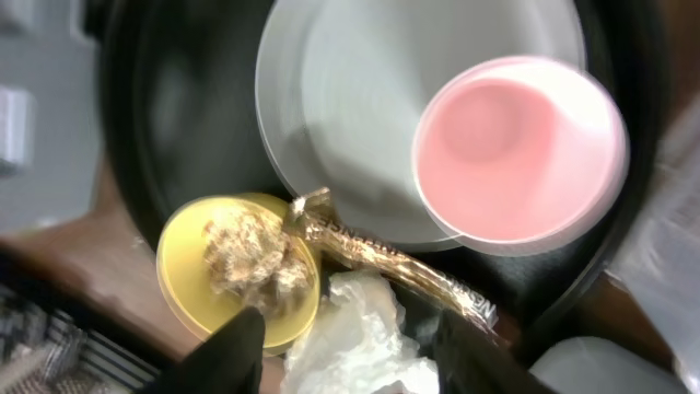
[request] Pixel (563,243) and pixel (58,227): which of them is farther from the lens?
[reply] pixel (58,227)
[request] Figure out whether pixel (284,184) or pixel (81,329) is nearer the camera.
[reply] pixel (284,184)
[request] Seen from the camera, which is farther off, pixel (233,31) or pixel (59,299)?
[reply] pixel (59,299)
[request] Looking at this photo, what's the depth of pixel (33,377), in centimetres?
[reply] 35.8 cm
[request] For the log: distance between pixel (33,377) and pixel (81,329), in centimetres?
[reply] 7.3 cm
